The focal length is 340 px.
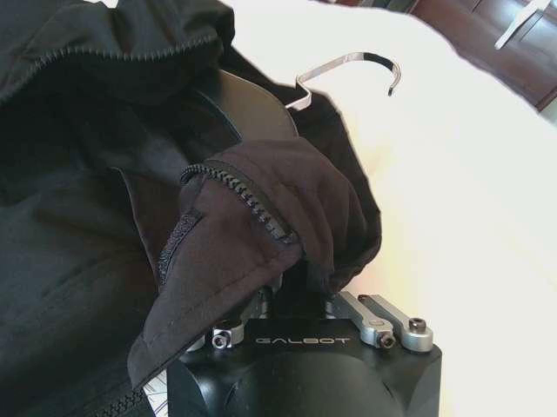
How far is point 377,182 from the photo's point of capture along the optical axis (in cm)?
40.3

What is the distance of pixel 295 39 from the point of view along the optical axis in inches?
23.93

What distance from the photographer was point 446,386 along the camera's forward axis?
25.8 cm

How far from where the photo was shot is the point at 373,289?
293mm

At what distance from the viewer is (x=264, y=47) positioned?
52.8 cm
